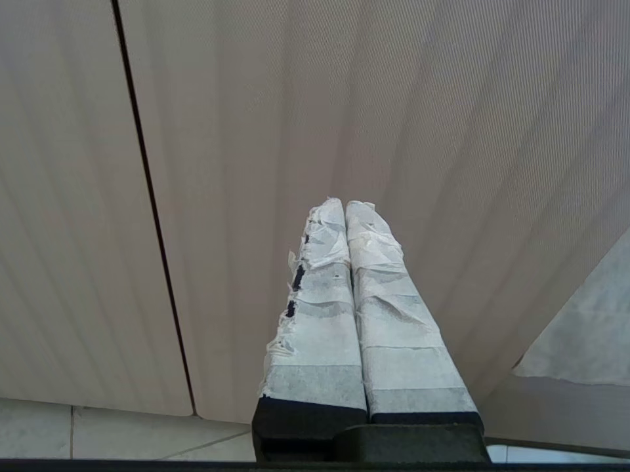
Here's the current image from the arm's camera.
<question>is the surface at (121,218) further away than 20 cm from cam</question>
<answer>yes</answer>
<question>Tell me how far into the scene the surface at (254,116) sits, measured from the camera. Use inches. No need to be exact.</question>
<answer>about 12 in</answer>
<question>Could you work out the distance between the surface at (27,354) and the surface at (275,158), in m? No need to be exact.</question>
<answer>about 0.47 m</answer>
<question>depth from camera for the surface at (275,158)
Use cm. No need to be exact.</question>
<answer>about 34 cm</answer>
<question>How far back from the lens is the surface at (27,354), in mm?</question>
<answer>about 555 mm</answer>
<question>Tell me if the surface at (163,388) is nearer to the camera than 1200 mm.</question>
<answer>yes</answer>
